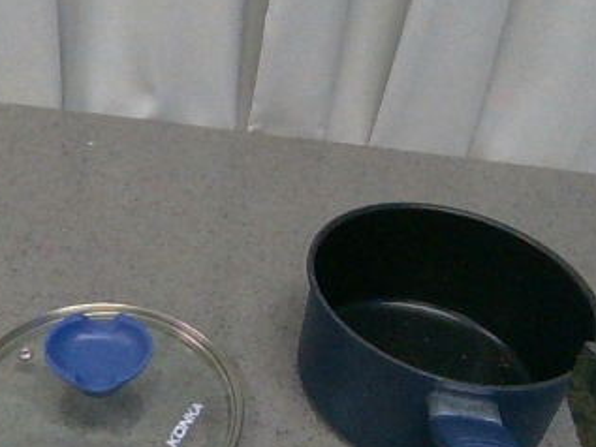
Does the pot near column 437, row 327 lie beyond 130 cm of the camera? Reply YES or NO. Answer: NO.
